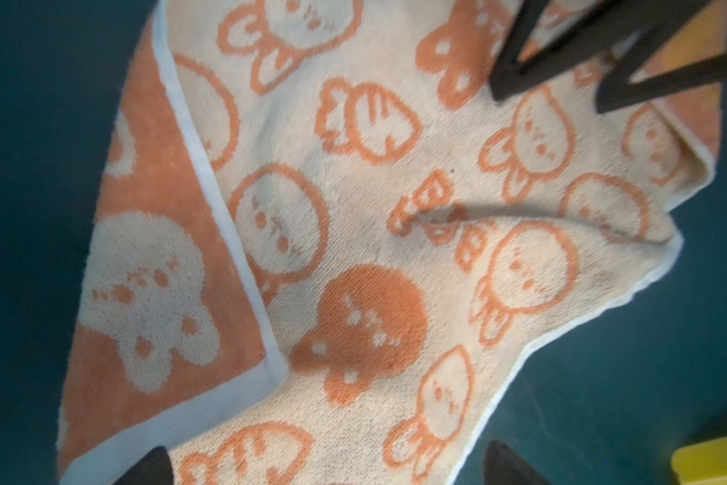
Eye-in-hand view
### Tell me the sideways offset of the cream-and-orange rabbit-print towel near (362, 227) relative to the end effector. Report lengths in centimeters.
1.9 cm right.

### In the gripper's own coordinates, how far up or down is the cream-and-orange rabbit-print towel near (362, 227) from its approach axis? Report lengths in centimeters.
3.7 cm up.

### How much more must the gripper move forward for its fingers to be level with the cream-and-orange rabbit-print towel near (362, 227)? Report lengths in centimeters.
Approximately 7.4 cm.

